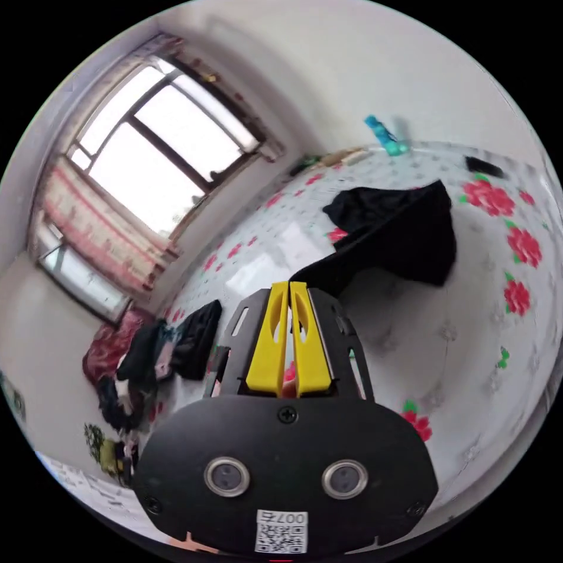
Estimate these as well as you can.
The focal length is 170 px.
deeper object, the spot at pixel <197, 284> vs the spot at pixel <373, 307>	the spot at pixel <197, 284>
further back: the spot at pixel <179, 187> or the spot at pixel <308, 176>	the spot at pixel <179, 187>
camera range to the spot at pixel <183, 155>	1.24 meters
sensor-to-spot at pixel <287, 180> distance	1.40 meters
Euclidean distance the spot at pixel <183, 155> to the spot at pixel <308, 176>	1.31 meters
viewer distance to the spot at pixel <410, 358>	0.21 meters
